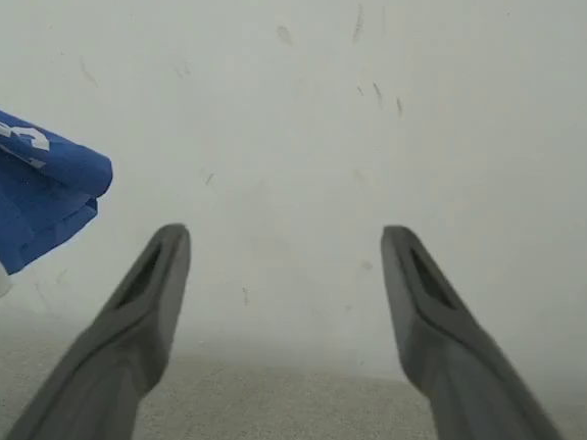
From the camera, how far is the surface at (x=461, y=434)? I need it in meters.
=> It's roughly 0.069 m from the lens.
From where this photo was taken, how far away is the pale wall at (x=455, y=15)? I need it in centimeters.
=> About 36.6 cm from the camera.
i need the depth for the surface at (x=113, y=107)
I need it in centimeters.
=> It's 46.9 cm away.
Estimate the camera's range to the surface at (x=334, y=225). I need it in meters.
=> Close to 0.461 m.
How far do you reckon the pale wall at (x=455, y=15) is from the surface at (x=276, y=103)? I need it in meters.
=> Close to 0.159 m.
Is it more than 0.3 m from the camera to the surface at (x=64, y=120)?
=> Yep.
